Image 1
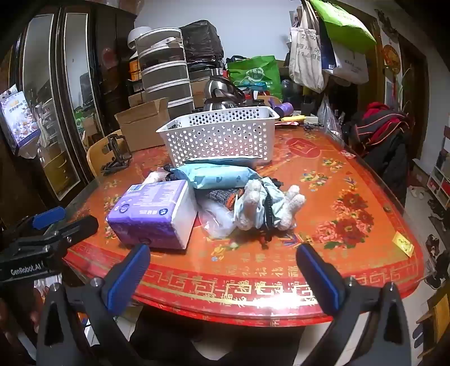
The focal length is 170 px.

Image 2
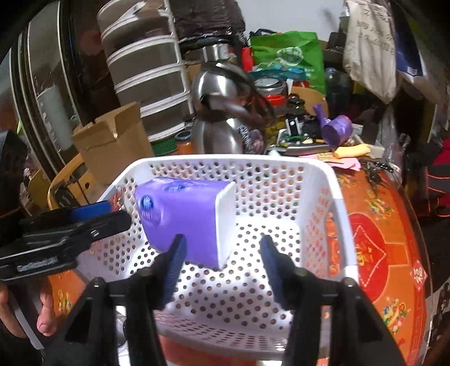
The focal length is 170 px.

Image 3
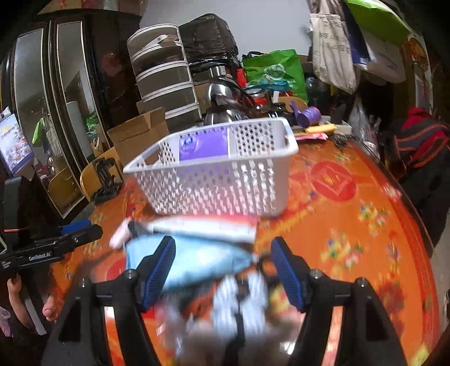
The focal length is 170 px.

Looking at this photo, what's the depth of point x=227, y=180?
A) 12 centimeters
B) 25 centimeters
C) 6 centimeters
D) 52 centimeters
B

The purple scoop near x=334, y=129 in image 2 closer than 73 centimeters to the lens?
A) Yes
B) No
A

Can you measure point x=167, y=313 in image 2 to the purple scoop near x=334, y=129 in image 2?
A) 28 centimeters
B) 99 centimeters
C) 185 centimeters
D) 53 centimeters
D

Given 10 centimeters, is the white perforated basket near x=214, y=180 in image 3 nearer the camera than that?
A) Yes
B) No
B

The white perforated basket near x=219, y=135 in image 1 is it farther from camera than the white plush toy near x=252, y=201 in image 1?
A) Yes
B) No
A

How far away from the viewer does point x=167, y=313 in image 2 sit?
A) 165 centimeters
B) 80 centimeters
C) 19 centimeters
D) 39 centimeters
C

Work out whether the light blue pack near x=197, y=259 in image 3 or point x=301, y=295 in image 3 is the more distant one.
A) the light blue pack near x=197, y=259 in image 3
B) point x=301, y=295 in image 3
A

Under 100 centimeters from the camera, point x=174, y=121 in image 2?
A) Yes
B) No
A

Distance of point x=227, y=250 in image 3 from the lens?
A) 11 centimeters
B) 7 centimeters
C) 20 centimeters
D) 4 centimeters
C

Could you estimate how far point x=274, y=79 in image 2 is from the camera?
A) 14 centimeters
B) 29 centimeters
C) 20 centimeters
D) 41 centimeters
D

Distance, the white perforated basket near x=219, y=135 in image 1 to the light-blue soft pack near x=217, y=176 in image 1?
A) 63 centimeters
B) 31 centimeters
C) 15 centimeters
C

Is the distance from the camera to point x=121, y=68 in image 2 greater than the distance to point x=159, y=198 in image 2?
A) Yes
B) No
A

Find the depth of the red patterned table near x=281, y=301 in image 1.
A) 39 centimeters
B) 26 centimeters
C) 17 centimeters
C

